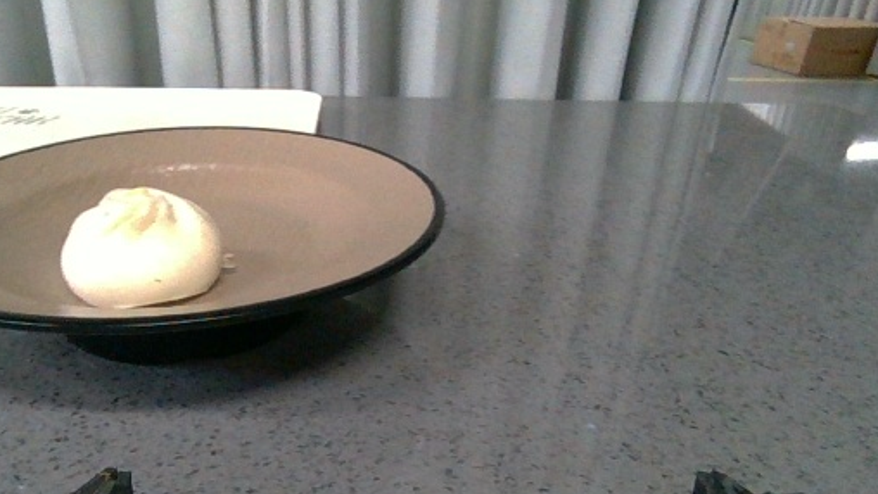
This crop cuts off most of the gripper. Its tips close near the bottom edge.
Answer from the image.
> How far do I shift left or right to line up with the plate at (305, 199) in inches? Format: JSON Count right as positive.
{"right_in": -1.0}
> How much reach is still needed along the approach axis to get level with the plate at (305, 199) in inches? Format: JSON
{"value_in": 9.8}
